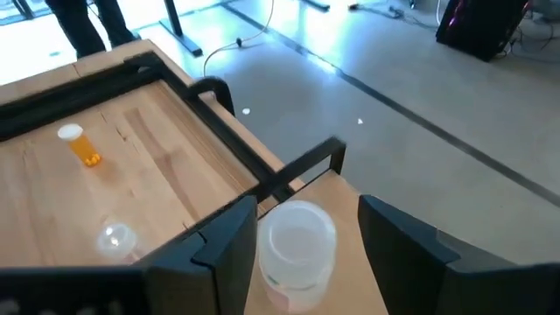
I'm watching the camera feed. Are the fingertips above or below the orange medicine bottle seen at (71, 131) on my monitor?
Below

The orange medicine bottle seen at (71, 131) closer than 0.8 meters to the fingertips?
Yes

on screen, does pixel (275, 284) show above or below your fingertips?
Below

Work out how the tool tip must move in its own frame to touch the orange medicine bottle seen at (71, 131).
0.289 meters to the left, 0.041 meters down, 0.255 meters forward

